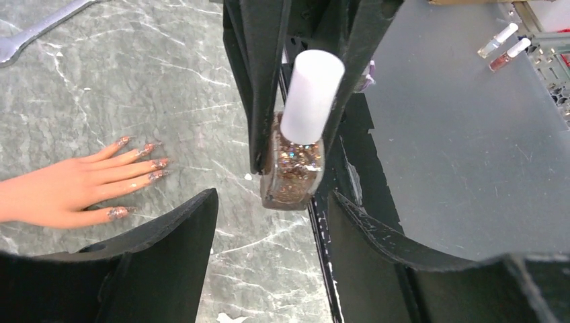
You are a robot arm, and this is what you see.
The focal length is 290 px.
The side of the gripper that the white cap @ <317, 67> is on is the right.
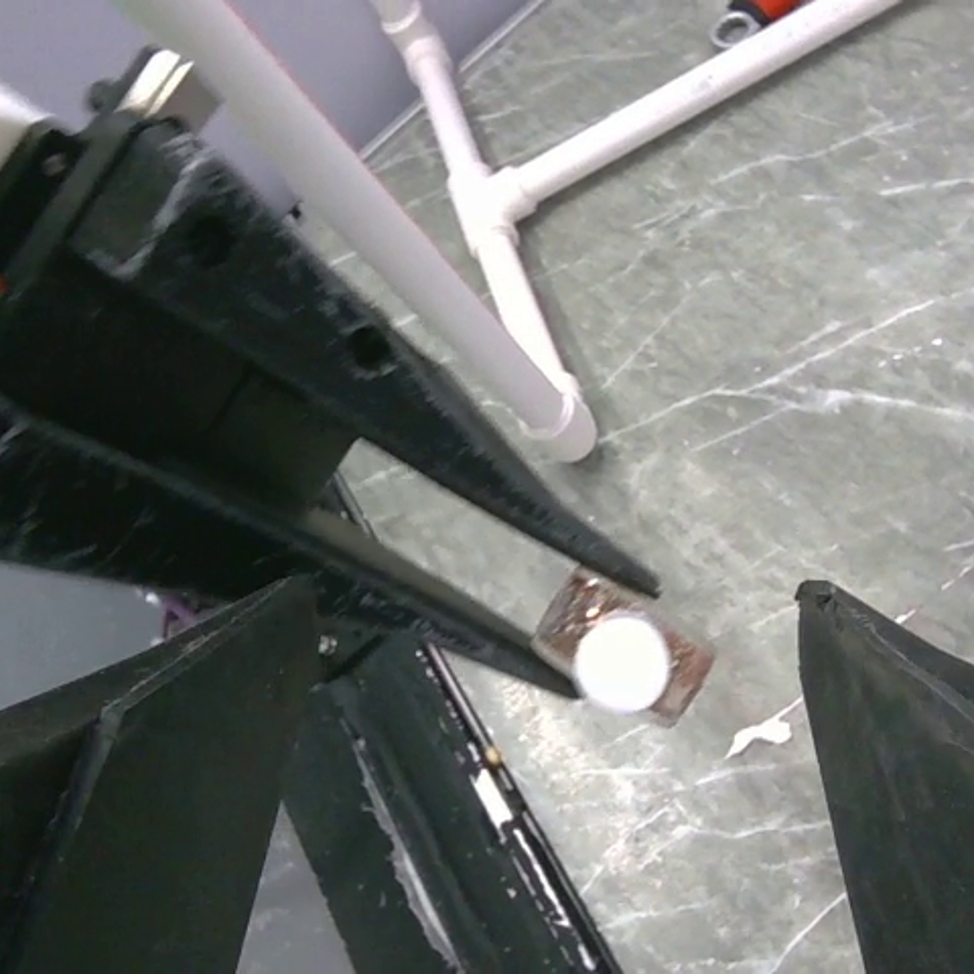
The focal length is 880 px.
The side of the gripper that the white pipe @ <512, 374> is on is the left.
